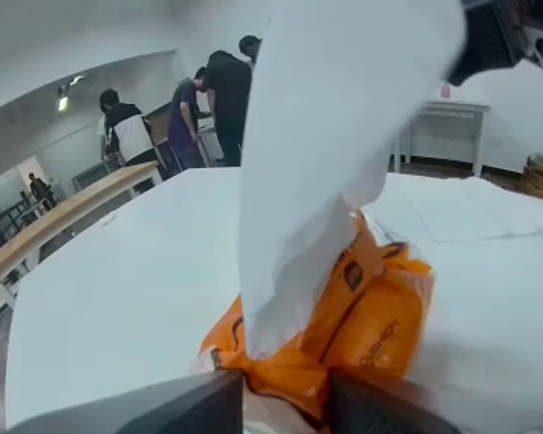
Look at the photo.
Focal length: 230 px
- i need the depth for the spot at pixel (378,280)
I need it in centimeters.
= 9.6
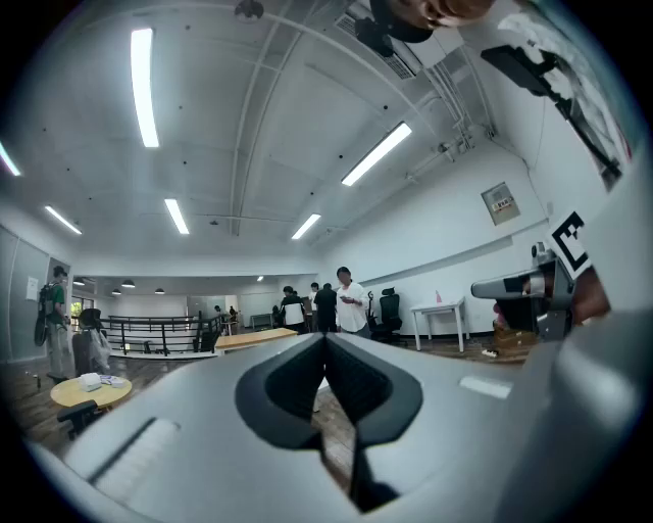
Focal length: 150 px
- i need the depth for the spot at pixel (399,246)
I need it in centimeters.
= 275.1
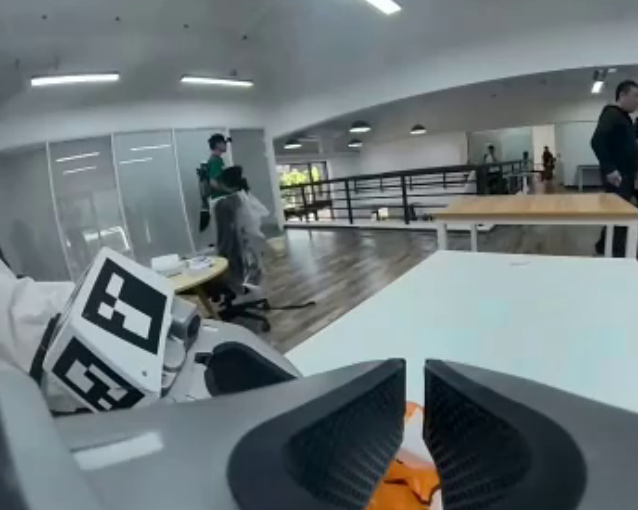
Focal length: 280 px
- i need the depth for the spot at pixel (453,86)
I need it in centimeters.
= 277.4
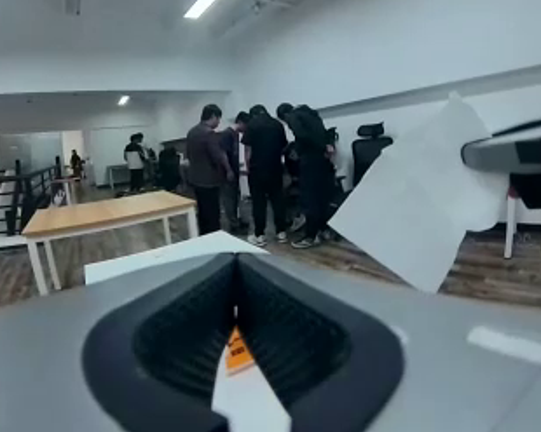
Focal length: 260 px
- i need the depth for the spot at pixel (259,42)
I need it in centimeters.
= 326.2
